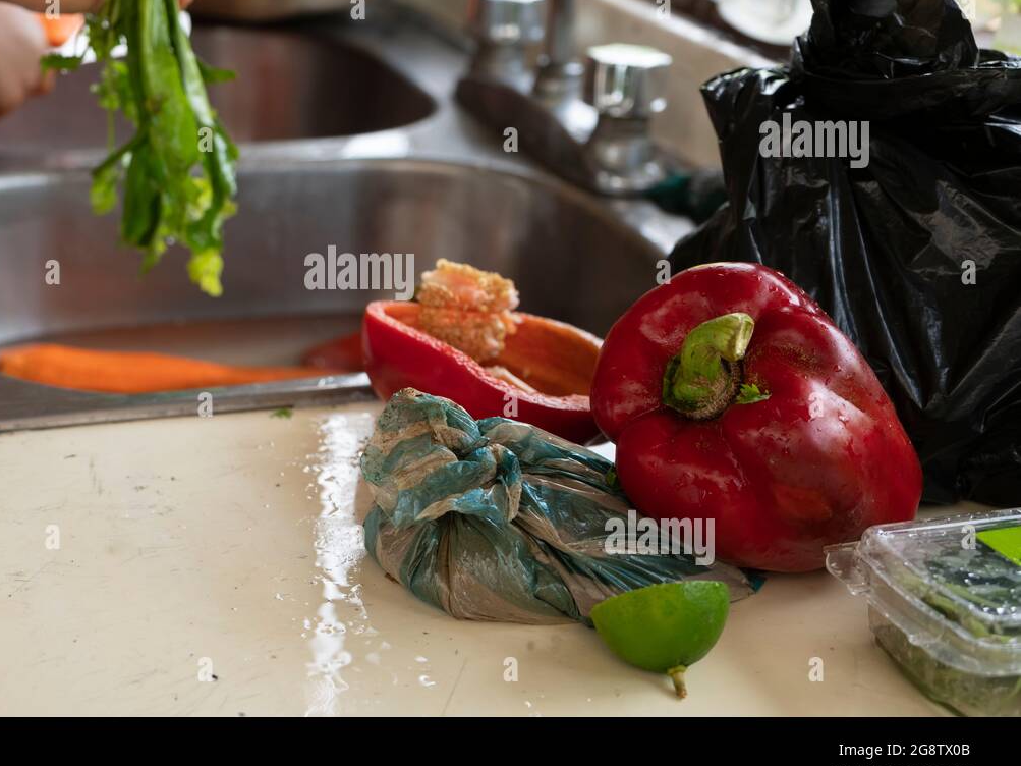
more distant of the whole red bell pepper @ (751, 417) / the carrot in sink @ (137, 371)	the carrot in sink
more distant of point (324, 17) / the knotted plastic bag @ (503, 518)	point (324, 17)
point (770, 589) distance from lens	27.7 inches
lens-to-green lime @ (664, 624) distance	25.4 inches
sensor-to-point (512, 670) distance	26.1 inches
point (524, 656) z distance from camera	26.4 inches
